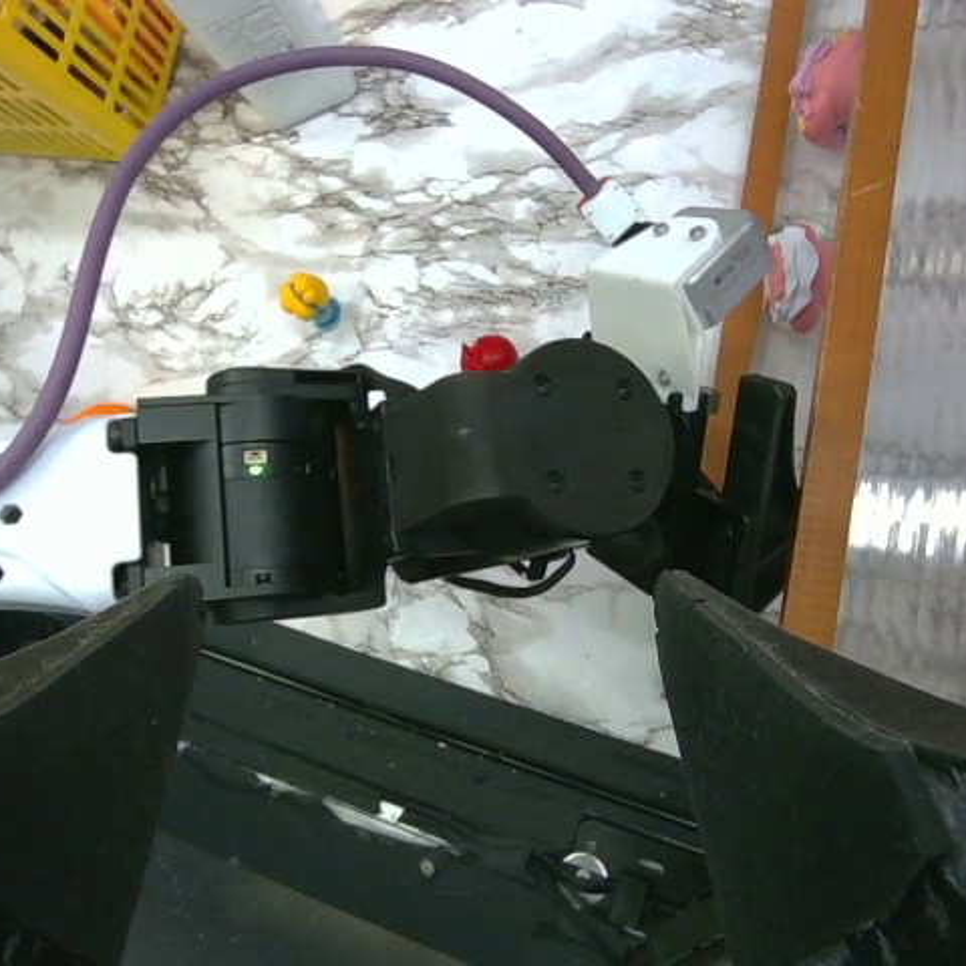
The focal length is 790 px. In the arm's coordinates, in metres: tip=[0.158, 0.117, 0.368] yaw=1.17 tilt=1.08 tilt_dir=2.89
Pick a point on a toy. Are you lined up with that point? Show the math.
Toy: at (824, 85)
Going straight down, the gripper lands at: (608, 619)
Offset right in the image ≈ 0.137 m
Offset up in the image ≈ 0.283 m
Image right, in the arm's axes = (cos(yaw), sin(yaw)) = (cos(1.17), sin(1.17)) = (0.390, 0.921)
Image up, in the arm's axes = (-sin(yaw), cos(yaw)) = (-0.921, 0.390)
Move = offset right × image right + offset up × image up = 0.137 × (0.390, 0.921) + 0.283 × (-0.921, 0.390) = (-0.207, 0.237) m
Goal = tip + move = (0.158, 0.117) + (-0.207, 0.237) = (-0.049, 0.354) m
Distance to move = √((-0.207)² + 0.237²) = 0.315 m
Lined up (within 0.02 m)? 0.315 ≥ 0.02, so no
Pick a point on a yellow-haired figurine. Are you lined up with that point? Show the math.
Yellow-haired figurine: at (304, 296)
Going straight down, the gripper lands at: (608, 619)
Offset right in the image ≈ -0.184 m
Offset up in the image ≈ 0.214 m
Image right, in the arm's axes = (cos(yaw), sin(yaw)) = (cos(1.17), sin(1.17)) = (0.390, 0.921)
Image up, in the arm's axes = (-sin(yaw), cos(yaw)) = (-0.921, 0.390)
Move = offset right × image right + offset up × image up = -0.184 × (0.390, 0.921) + 0.214 × (-0.921, 0.390) = (-0.269, -0.086) m
Goal = tip + move = (0.158, 0.117) + (-0.269, -0.086) = (-0.111, 0.031) m
Distance to move = √((-0.269)² + (-0.086)²) = 0.282 m
Lined up (within 0.02 m)? 0.282 ≥ 0.02, so no
